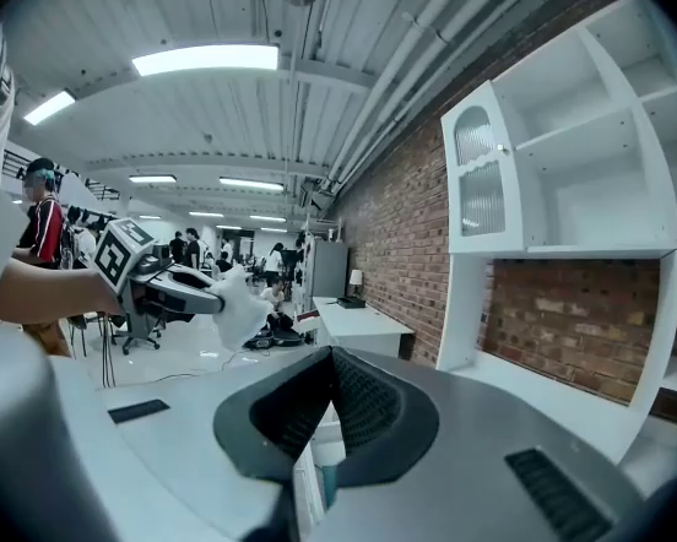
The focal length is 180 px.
Depth estimate for point column 255, row 108, please. Tell me briefly.
Point column 255, row 108 appears at a camera distance of 5.3 ft.
Depth estimate for point column 331, row 91, please. Tell me briefly.
Point column 331, row 91 appears at a camera distance of 4.7 ft.
Depth estimate for point column 188, row 339, please. Tell me briefly.
Point column 188, row 339 appears at a camera distance of 6.8 ft.
